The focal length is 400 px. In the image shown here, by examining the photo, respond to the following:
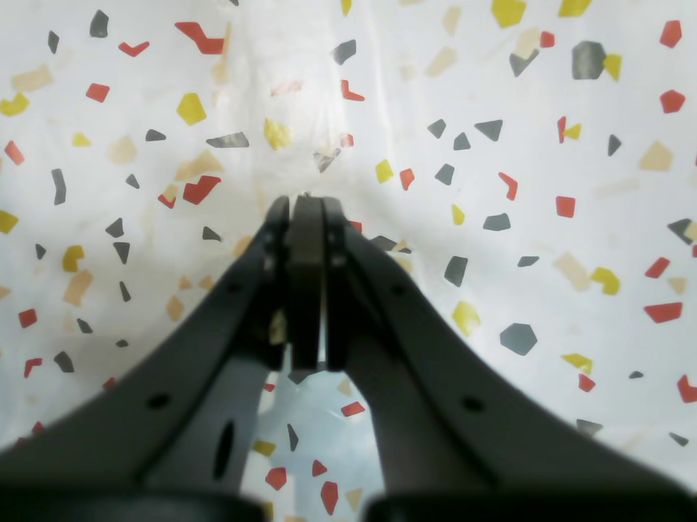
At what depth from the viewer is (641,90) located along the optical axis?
16.3cm

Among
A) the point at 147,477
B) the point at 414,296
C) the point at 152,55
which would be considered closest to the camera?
the point at 147,477

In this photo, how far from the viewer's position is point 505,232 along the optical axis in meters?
0.168

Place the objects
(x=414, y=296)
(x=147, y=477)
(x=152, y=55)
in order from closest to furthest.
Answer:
(x=147, y=477)
(x=414, y=296)
(x=152, y=55)

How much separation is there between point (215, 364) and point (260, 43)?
13.9 cm

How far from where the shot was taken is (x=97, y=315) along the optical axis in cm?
16.8

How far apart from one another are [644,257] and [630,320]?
2.6 cm

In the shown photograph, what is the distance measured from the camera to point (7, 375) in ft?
0.558

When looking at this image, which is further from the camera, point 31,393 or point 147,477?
point 31,393

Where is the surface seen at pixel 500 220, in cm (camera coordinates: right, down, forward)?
(6.1, -1.6, 16.7)

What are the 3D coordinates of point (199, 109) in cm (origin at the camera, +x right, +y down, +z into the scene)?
(-6.1, -6.2, 15.8)

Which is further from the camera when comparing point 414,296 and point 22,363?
point 22,363

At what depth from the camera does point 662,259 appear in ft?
0.562

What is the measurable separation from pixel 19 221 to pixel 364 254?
0.533 ft

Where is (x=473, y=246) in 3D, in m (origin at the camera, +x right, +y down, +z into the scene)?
(0.050, -0.006, 0.168)

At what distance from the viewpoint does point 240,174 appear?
0.162 metres

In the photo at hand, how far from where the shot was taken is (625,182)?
16.7 cm

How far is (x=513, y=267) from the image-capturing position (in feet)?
0.557

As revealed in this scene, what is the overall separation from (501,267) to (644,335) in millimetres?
66

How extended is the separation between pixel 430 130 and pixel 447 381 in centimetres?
12.2

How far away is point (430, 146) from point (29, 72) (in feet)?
0.554

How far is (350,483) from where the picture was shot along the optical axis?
176mm
